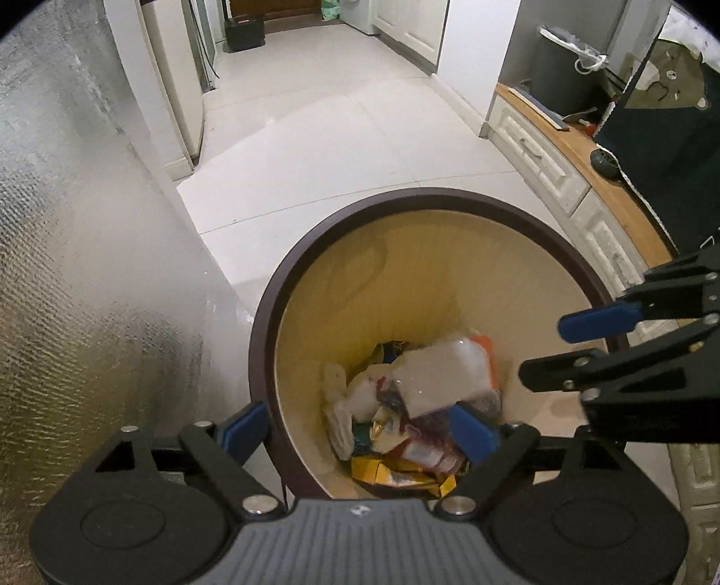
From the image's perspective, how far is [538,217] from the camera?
92.6 cm

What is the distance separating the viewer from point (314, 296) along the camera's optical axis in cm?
23.9

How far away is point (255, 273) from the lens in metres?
0.80

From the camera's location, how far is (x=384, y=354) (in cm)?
39.8

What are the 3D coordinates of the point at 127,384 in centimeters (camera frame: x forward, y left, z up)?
(19.2, 16.2, -3.9)

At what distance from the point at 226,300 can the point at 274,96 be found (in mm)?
1217

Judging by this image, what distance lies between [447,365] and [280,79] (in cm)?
162.4

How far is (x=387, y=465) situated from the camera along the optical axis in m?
0.30

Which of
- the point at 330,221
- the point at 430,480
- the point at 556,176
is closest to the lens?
the point at 330,221

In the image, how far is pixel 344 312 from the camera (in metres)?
0.30

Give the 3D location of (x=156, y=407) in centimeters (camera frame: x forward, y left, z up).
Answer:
(22.7, 16.2, -6.2)

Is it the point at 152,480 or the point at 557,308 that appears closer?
the point at 152,480

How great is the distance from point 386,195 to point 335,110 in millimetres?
1193

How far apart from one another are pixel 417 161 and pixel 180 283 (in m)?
0.93

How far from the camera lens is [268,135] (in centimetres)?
104.2

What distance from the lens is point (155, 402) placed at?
228 millimetres

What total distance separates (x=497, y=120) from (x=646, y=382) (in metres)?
1.25

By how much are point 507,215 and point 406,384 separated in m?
0.19

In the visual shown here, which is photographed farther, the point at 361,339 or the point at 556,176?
the point at 556,176

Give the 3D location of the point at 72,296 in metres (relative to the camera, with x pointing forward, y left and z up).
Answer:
(0.143, 0.169, 0.019)

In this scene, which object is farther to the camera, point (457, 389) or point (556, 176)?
point (556, 176)

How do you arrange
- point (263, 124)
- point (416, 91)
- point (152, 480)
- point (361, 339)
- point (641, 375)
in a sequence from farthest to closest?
point (416, 91)
point (263, 124)
point (361, 339)
point (641, 375)
point (152, 480)

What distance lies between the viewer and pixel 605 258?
761 mm
